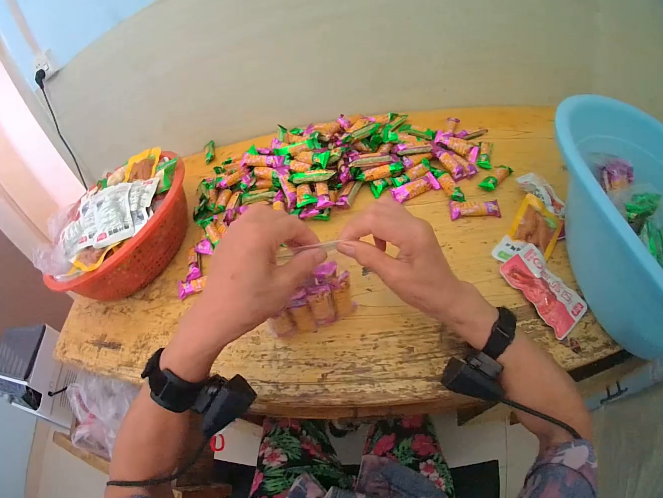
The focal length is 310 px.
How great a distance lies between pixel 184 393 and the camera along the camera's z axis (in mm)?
217

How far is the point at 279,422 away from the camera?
57.0 centimetres

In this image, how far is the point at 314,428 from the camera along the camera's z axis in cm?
56.3

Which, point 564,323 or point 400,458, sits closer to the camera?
point 564,323

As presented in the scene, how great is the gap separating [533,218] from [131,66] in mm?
960

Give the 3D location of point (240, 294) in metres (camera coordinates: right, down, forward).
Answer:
(-0.068, 0.034, 0.224)

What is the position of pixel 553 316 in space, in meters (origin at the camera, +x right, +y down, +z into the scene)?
(0.291, 0.086, 0.312)

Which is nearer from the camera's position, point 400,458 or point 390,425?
point 400,458

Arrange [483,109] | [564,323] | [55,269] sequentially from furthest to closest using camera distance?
1. [483,109]
2. [55,269]
3. [564,323]

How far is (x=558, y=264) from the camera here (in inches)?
14.43

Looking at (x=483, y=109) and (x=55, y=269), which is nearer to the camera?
(x=55, y=269)

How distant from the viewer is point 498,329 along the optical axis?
0.869ft

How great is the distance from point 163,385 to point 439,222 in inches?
17.04

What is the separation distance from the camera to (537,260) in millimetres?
372

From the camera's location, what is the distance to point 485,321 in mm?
278

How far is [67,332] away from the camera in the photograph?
1.473 feet

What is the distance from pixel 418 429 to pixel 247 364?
0.364 m

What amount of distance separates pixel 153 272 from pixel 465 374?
49.9 cm

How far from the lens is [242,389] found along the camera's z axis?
24.4 centimetres

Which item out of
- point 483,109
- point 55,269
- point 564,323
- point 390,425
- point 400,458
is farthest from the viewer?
point 483,109

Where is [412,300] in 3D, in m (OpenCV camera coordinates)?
(0.077, 0.048, 0.282)

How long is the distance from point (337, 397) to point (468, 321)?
16.5 cm

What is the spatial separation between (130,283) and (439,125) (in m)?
0.738
